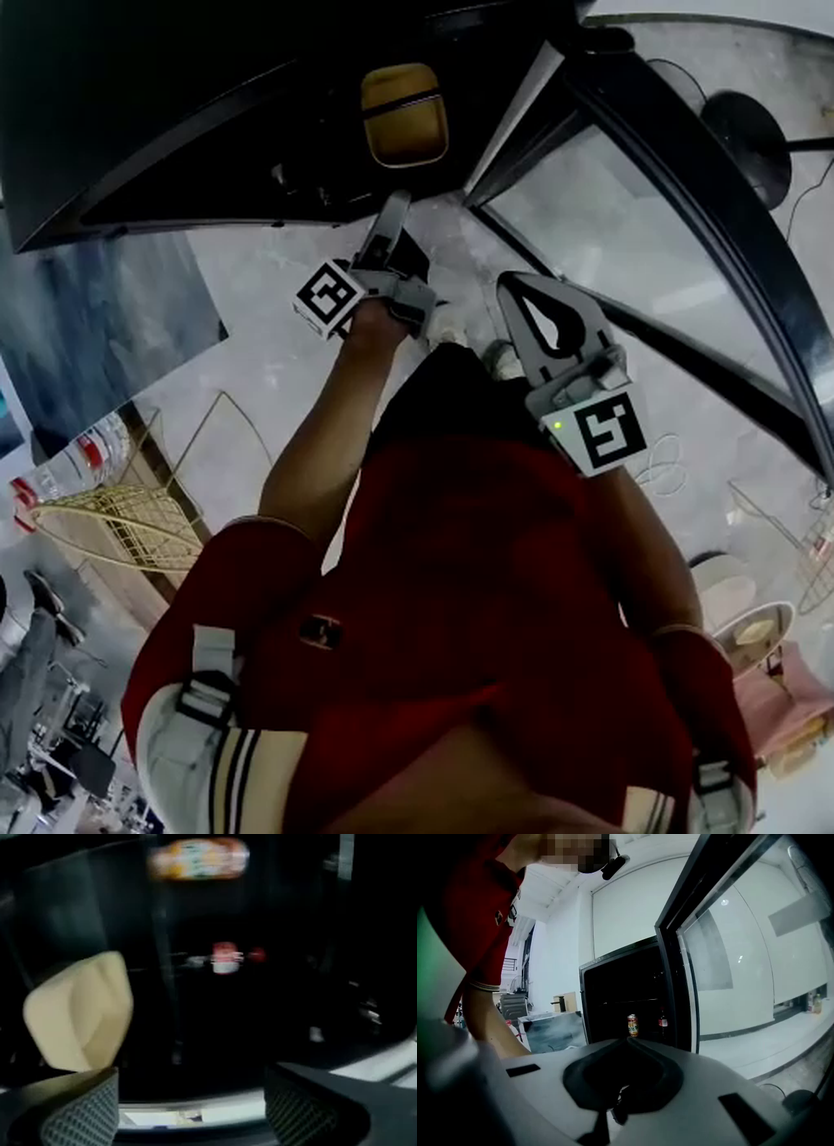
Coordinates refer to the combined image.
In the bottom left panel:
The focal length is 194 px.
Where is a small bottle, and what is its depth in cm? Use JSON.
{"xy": [226, 955], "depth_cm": 33.9}
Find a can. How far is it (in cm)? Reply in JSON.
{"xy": [199, 858], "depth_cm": 27.0}
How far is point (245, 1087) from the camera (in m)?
0.218
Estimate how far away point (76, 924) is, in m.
0.381
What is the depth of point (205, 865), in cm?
27.6
